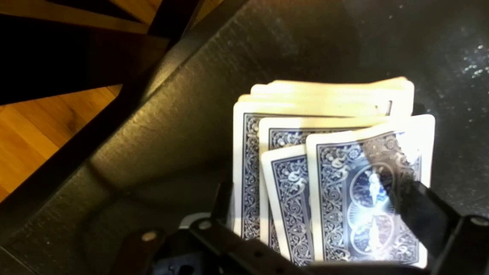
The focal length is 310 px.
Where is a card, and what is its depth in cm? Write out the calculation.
Position in the image: (283, 160)
Edge pixels: (271, 208), (308, 204)
Size in pixels = √((308 - 271)² + (208 - 204)²) = 37 px
Real size ≈ 1.8 cm
Depth = focal length · real size / size in pixels = 310 · 1.8 / 37 = 15.1 cm
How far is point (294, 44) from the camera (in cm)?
14.3
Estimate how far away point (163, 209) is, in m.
0.17
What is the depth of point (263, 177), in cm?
15.4
